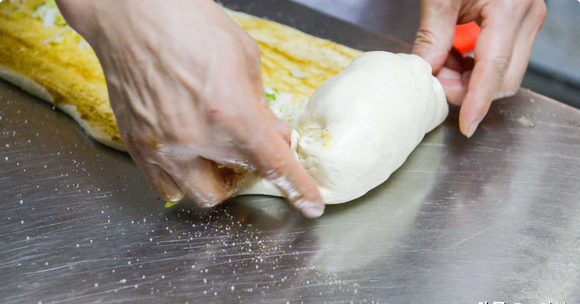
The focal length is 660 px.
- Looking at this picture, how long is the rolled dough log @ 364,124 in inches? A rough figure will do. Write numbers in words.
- Six inches.
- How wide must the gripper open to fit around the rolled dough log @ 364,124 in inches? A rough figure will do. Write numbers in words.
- Three inches.
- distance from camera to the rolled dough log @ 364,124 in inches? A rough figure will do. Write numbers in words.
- Eighteen inches.
